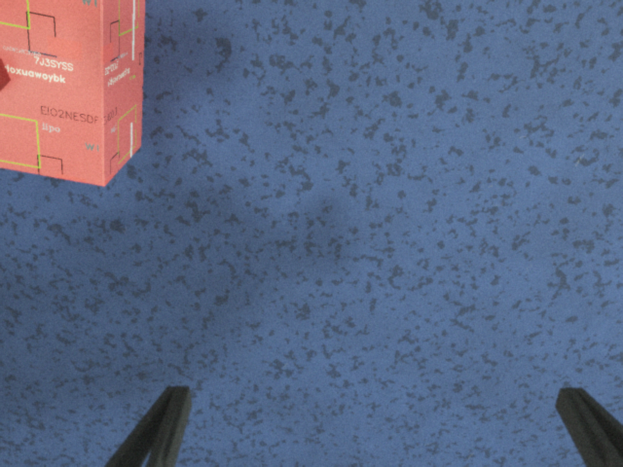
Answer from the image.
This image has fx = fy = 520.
the spot at (316, 267) depth (from camera) (millimetres): 340
range to the spot at (233, 340) (millimetres): 373
larger camera distance the spot at (17, 79) or the spot at (105, 377): spot at (105, 377)
the spot at (163, 371) z-depth (millimetres): 390
range the spot at (17, 79) to the spot at (316, 267) (millimetres): 196
